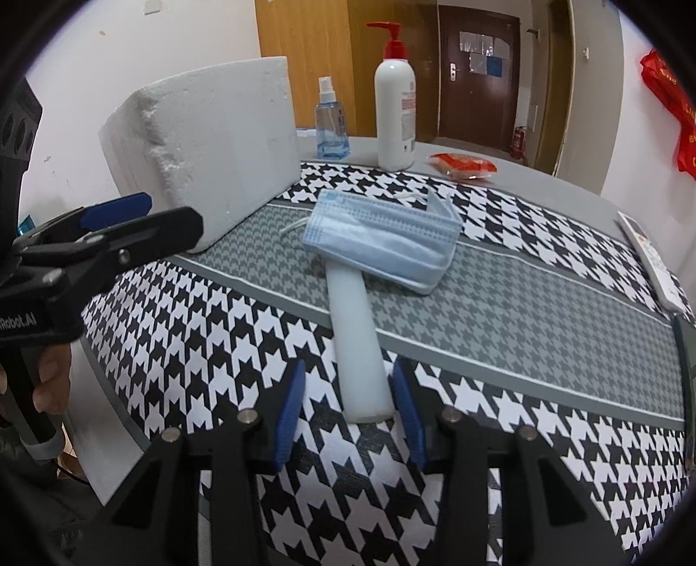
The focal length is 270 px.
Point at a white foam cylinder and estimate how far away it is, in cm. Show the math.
Pixel: (355, 330)
Edge pixels: (334, 344), (377, 337)
Size in pixels = √((377 - 334)² + (344 - 337)²) = 44 px
True size ≈ 2.2 cm
Distance from the camera = focal length · true size / size in pixels = 270 · 2.2 / 44 = 13.5 cm
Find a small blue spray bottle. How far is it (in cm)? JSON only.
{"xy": [331, 126], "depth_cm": 32.3}
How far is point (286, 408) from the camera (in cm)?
8.2
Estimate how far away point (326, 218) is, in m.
0.162
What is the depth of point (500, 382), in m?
0.118
